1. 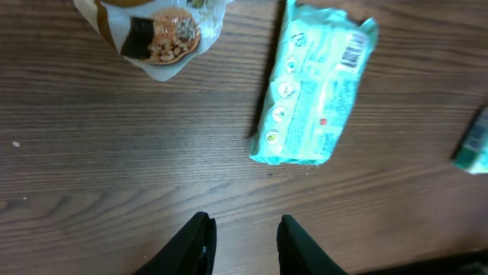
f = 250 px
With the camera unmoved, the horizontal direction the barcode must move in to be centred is left.
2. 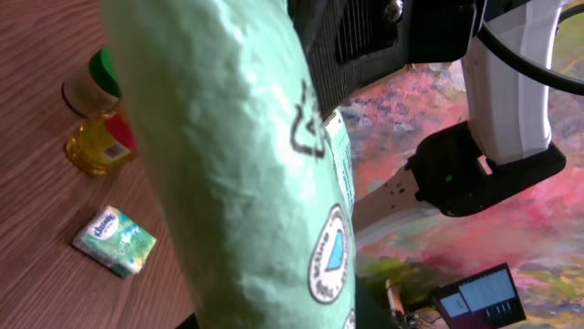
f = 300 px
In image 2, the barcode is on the left.
